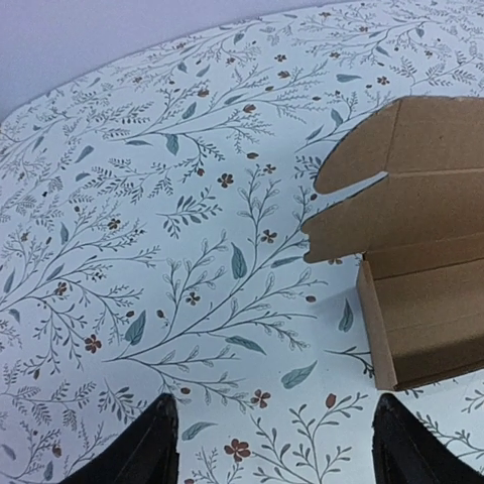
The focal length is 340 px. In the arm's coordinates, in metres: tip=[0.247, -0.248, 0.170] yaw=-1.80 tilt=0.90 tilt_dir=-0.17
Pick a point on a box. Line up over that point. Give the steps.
Box: pixel (467, 284)
Going straight down, the gripper lands at: (293, 403)
Offset right in the picture ≈ 0.154 m
Offset up in the picture ≈ 0.089 m
Picture right, in the arm's axes = (cos(yaw), sin(yaw)) = (cos(-1.80), sin(-1.80)) = (-0.227, -0.974)
Picture up, in the arm's axes = (-sin(yaw), cos(yaw)) = (0.974, -0.227)
Move = offset right × picture right + offset up × picture up = 0.154 × (-0.227, -0.974) + 0.089 × (0.974, -0.227) = (0.052, -0.170) m
New position = tip + move = (0.247, -0.248) + (0.052, -0.170) = (0.299, -0.418) m
Length of the move = √(0.052² + (-0.170)²) = 0.178 m
Lined up before the move (within 0.02 m)? 0.178 ≥ 0.02, so no
